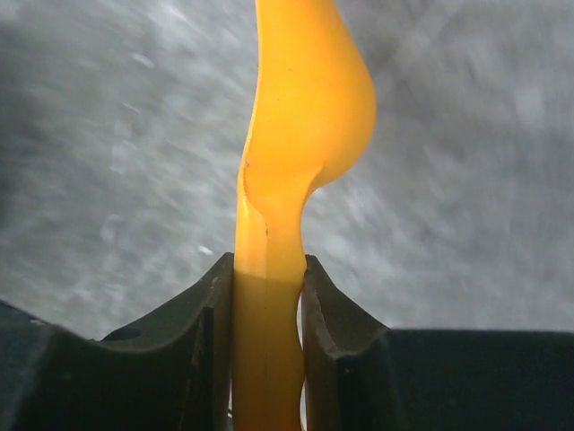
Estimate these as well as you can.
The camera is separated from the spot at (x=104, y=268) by 0.329m.
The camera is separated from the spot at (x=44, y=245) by 0.341m.
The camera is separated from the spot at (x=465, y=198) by 0.236m.
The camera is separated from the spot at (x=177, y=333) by 0.073m.
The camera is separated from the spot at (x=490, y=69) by 0.216m.
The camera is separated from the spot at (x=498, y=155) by 0.226m.
